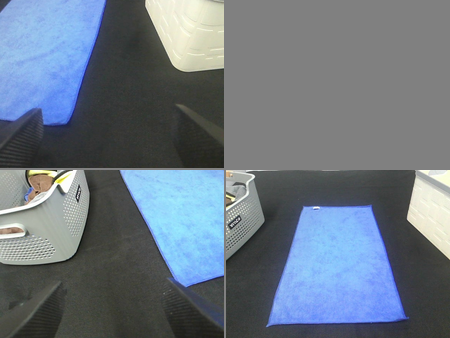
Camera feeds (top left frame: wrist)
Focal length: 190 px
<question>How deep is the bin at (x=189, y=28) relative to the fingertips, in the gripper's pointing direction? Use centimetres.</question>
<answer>24.9 cm.</answer>
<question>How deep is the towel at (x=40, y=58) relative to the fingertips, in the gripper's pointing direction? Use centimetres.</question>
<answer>34.8 cm.</answer>
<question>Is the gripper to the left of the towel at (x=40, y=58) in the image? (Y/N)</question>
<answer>N.</answer>
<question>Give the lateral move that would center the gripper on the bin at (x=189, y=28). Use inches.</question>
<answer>6.2 in to the right.</answer>
